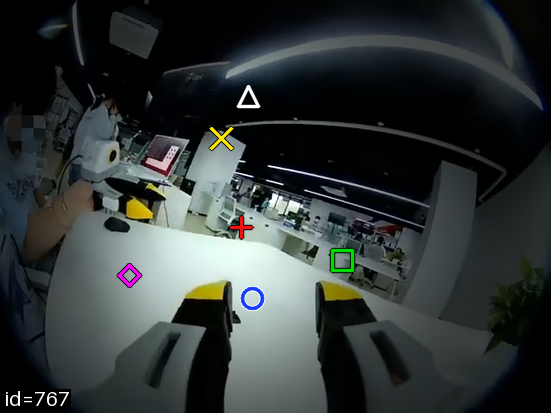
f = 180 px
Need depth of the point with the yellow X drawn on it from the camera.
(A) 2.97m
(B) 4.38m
B

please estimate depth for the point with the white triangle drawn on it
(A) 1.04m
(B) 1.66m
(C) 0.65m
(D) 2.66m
D

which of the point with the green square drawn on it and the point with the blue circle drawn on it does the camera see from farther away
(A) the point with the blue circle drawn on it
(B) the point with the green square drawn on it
B

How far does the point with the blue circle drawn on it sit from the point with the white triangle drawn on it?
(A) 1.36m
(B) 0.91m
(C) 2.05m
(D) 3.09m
D

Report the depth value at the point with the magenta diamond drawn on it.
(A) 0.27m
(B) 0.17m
A

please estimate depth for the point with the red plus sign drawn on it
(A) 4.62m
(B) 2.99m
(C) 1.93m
B

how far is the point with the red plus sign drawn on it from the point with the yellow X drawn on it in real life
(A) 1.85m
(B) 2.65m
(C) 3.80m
B

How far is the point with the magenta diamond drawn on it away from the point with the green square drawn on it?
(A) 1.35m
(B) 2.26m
B

